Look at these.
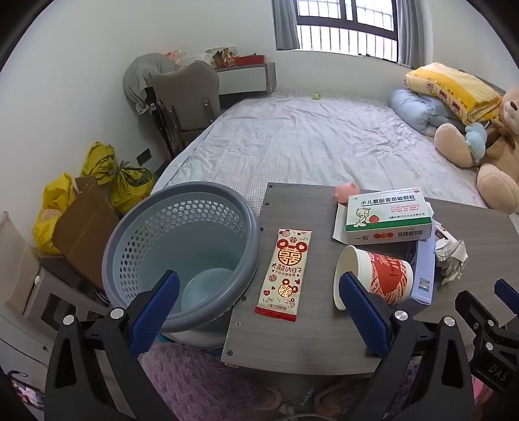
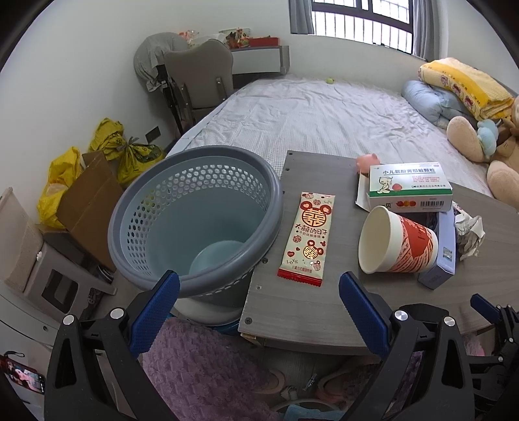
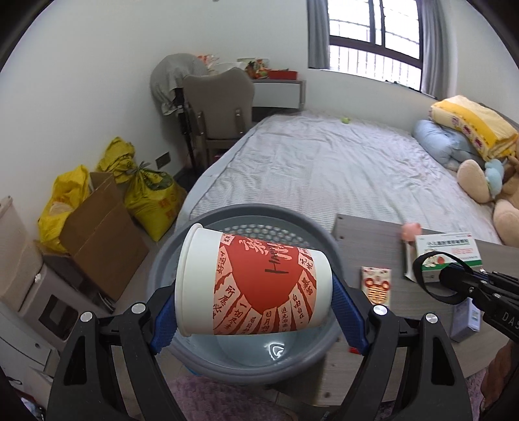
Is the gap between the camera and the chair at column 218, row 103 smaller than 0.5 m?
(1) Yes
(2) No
(2) No
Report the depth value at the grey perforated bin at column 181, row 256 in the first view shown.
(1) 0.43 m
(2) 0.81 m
(1) 0.43 m
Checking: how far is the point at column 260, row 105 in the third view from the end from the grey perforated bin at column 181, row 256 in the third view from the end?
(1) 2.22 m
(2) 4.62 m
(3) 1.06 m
(3) 1.06 m
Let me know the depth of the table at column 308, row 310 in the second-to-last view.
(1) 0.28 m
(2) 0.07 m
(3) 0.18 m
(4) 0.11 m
(3) 0.18 m
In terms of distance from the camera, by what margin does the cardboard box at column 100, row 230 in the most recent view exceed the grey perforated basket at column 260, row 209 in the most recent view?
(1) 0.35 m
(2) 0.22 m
(1) 0.35 m
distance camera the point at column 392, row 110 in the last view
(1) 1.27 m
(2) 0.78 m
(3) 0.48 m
(1) 1.27 m
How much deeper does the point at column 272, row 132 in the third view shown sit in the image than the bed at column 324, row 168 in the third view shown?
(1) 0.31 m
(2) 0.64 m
(1) 0.31 m
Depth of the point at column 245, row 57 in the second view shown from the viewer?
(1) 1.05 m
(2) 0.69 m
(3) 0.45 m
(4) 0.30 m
(1) 1.05 m
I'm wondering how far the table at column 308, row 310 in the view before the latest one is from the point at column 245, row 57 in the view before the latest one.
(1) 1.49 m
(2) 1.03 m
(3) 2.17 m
(1) 1.49 m
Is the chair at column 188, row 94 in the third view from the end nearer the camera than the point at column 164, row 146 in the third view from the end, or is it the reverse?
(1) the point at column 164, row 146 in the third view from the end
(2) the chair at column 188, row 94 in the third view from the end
(2) the chair at column 188, row 94 in the third view from the end
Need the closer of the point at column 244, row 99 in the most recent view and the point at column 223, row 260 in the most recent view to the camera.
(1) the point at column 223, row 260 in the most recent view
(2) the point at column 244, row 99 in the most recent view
(1) the point at column 223, row 260 in the most recent view
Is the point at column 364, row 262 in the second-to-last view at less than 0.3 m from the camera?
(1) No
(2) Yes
(2) Yes
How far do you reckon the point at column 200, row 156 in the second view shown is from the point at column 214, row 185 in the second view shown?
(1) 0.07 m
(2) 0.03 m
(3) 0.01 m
(1) 0.07 m
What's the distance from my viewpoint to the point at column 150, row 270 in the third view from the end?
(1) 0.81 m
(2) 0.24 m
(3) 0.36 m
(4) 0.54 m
(3) 0.36 m
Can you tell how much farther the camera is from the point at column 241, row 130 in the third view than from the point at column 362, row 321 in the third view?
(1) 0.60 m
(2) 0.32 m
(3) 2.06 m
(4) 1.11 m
(4) 1.11 m
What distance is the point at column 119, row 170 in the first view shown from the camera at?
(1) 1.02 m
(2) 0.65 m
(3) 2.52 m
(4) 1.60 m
(1) 1.02 m
